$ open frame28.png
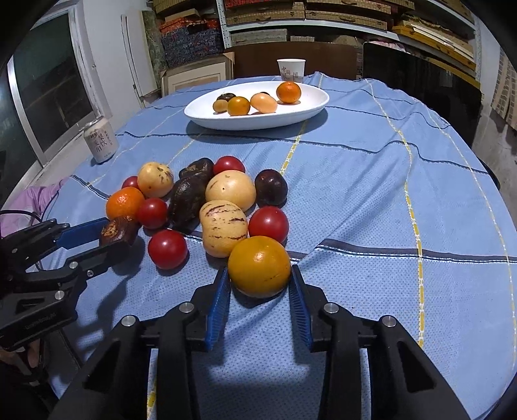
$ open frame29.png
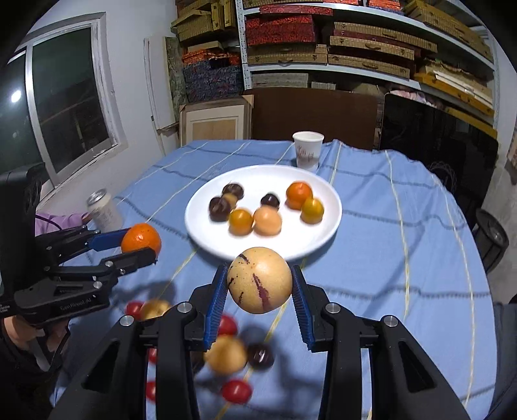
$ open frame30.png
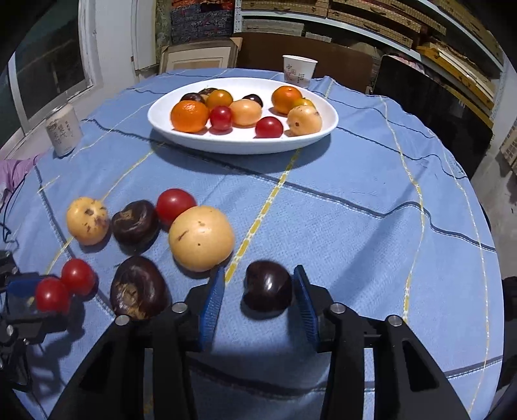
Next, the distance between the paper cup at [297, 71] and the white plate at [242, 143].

30.0 centimetres.

